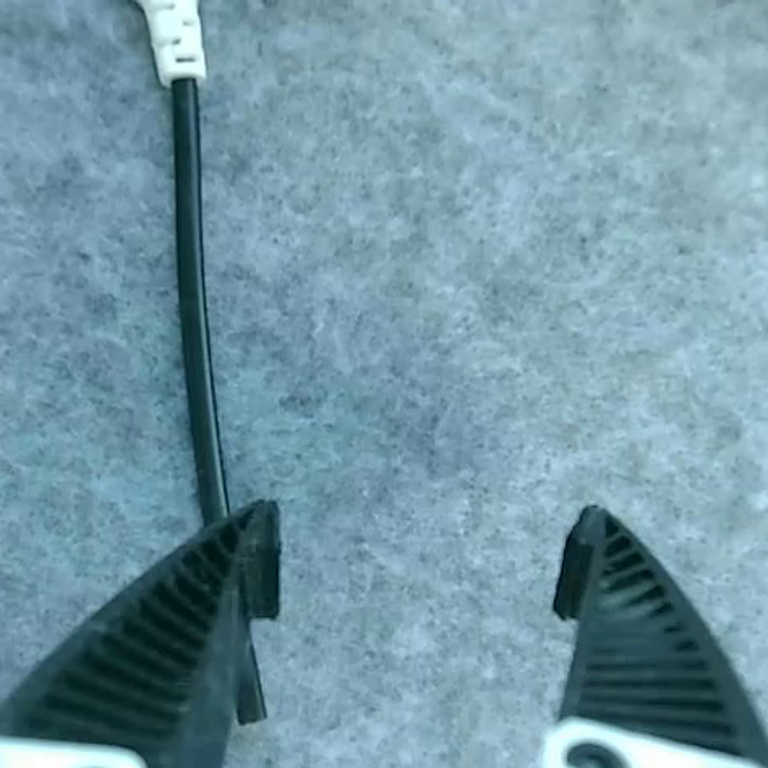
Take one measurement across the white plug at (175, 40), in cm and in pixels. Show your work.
Real size ~ 1.1 cm
Edges: (151, 43), (201, 38)
Apparent size = sqrt((201 - 151)**2 + (43 - 38)**2) = 50 px
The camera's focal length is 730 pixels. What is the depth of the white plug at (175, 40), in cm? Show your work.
Distance from the camera = focal length * real size / apparent size = 730 * 1.1 / 50 = 16.1 cm
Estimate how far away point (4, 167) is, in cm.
15.4
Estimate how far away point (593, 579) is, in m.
0.106
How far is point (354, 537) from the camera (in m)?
0.148
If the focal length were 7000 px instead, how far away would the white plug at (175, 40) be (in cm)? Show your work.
Distance from the camera = focal length * real size / apparent size = 7000 * 1.1 / 50 = 154.0 cm
